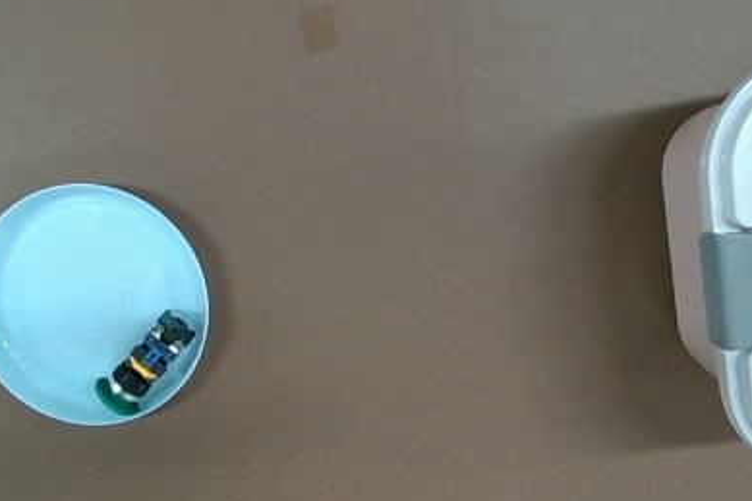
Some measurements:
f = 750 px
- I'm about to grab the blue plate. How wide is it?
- 0.188 metres.
